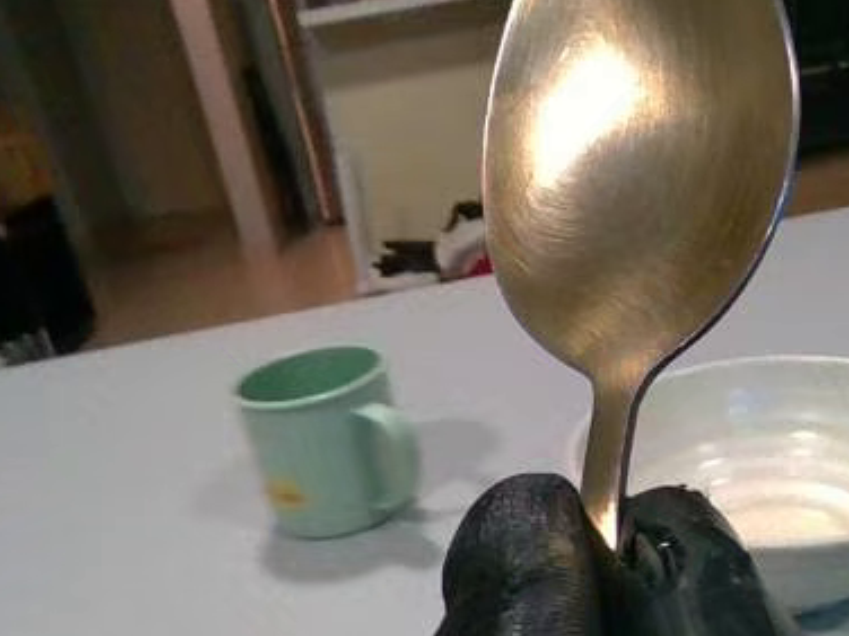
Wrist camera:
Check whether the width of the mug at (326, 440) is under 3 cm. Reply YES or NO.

NO

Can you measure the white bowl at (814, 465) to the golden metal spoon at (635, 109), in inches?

11.7 in

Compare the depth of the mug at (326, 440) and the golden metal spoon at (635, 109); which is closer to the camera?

The golden metal spoon

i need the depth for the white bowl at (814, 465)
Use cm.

38.8 cm

